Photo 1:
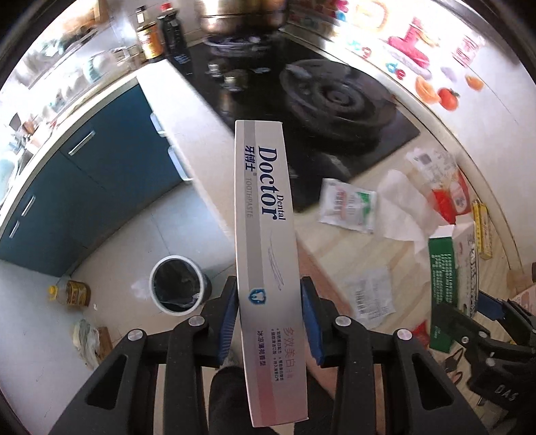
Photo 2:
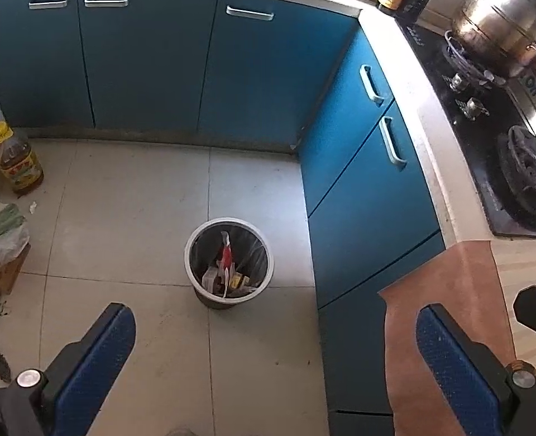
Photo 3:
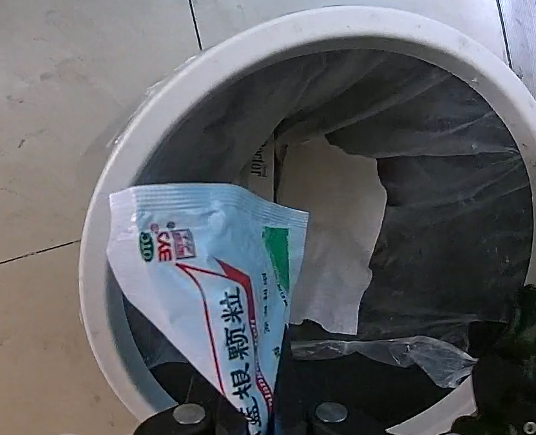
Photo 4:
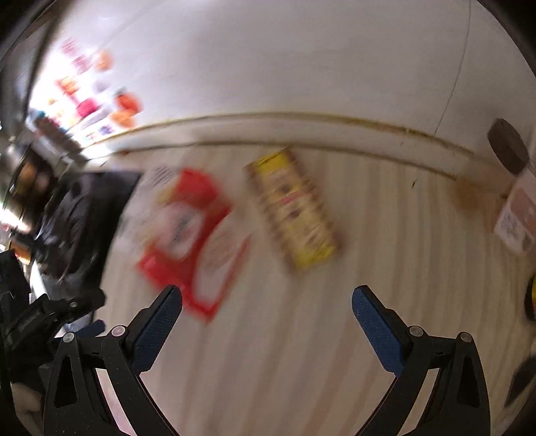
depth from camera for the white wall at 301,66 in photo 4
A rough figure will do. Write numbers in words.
One hundred eighty-five millimetres.
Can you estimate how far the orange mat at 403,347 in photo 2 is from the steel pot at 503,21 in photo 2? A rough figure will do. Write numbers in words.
Eight hundred forty-six millimetres.
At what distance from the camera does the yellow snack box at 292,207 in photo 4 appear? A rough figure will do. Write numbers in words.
Two hundred forty-three millimetres.
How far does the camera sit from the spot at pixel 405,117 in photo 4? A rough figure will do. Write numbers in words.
One hundred ninety-eight millimetres.
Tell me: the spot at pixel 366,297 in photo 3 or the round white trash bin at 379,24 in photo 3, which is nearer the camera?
The round white trash bin at 379,24 in photo 3.
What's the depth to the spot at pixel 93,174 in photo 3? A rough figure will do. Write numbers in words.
Three hundred seventy millimetres.
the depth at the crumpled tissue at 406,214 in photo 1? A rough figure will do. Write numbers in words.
Three hundred twenty-seven millimetres.
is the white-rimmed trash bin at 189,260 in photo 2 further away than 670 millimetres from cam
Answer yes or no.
Yes.
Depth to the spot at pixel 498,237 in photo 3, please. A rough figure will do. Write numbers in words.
Two hundred twenty-four millimetres.
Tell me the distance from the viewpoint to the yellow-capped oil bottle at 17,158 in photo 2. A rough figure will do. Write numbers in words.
Nine hundred twenty millimetres.
